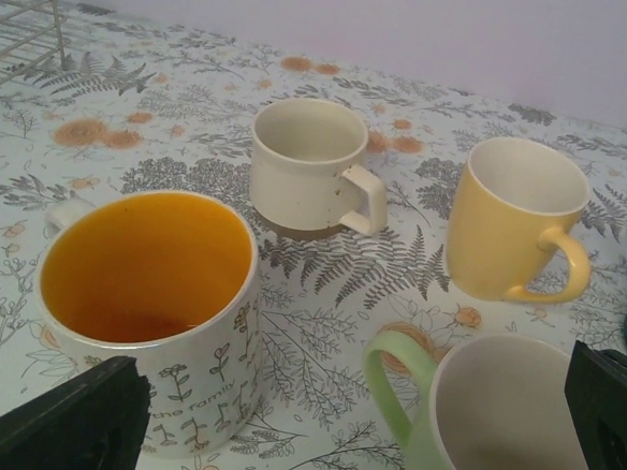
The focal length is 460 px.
Which horizontal direction in the frame leads the yellow cup to the cream mug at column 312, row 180? Left.
Is the yellow cup too wide to fit in a gripper that opens to 0.18 m? Write 1 for yes and 0 for no. 0
Is the cream mug narrow enough to fit between fingers that open to 0.2 m? Write 1 for yes and 0 for no. 1
